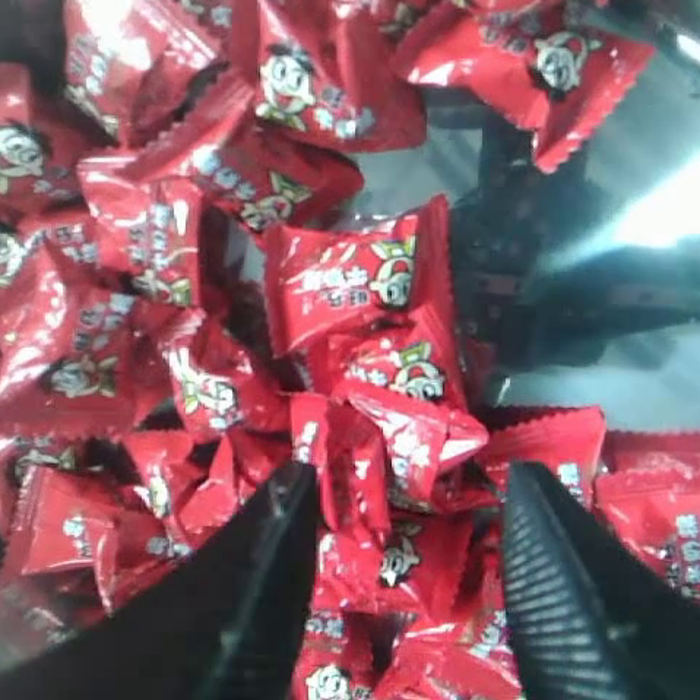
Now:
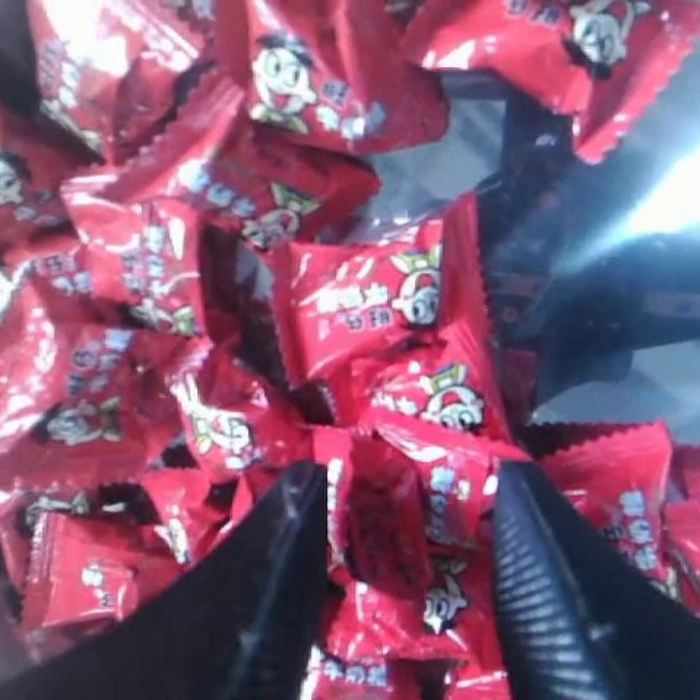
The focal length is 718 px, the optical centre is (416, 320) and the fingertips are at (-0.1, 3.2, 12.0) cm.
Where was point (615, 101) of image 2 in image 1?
[569, 121]
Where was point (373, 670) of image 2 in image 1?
[330, 622]
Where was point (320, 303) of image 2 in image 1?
[306, 282]
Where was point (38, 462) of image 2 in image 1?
[39, 411]
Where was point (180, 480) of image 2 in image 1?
[164, 441]
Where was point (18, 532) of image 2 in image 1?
[8, 481]
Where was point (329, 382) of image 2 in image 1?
[308, 354]
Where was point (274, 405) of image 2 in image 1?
[257, 373]
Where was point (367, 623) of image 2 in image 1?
[328, 578]
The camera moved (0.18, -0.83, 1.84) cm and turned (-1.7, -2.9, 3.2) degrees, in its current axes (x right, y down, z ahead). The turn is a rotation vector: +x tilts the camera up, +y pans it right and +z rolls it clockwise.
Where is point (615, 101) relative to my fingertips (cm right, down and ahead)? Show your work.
In image 1: (569, 121)
Lens distortion: small
With the camera's turn undone = (569, 121) rotated by (1.7, 2.9, -3.2) degrees = (597, 86)
Disparity in x = 597 - 615 = -18 px
Pixels from centre = 597 - 416 = 181 px
Depth = (focal length * move right - pixels from centre * move ahead) / disparity = (718 * 0.18 - 181 * 1.84) / (-18) = (129.24 - 333.04) / (-18) = -203.8 / (-18) = 11.3 cm
Right of the camera = (x - centre x) * depth / focal length = (615 - 416) * 11.3 / 718 = 3.1 cm
Down from the camera = (y - centre y) * depth / focal length = (101 - 320) * 11.3 / 718 = -3.4 cm
From the fingertips = (right, down, depth) - fingertips = (3.1, -3.4, 11.3) - (-0.1, 3.2, 12.0) = (3.2, -6.6, -0.7) cm
Between the fingers? no
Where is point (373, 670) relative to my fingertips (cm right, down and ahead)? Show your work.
In image 1: (330, 622)
Lens distortion: small
With the camera's turn undone = (330, 622) rotated by (1.7, 2.9, -3.2) degrees = (384, 599)
Disparity in y = 599 - 670 = -71 px
Pixels from centre = 599 - 320 = 279 px
Depth = (focal length * move down - pixels from centre * move ahead) / disparity = (718 * (-0.83) - 279 * 1.84) / (-71) = (-595.94 - 513.36) / (-71) = -1109.3 / (-71) = 15.6 cm
Right of the camera = (x - centre x) * depth / focal length = (373 - 416) * 15.6 / 718 = -0.9 cm
Down from the camera = (y - centre y) * depth / focal length = (670 - 320) * 15.6 / 718 = 7.6 cm
From the fingertips = (right, down, depth) - fingertips = (-0.9, 7.6, 15.6) - (-0.1, 3.2, 12.0) = (-0.8, 4.4, 3.6) cm
Between the fingers? no
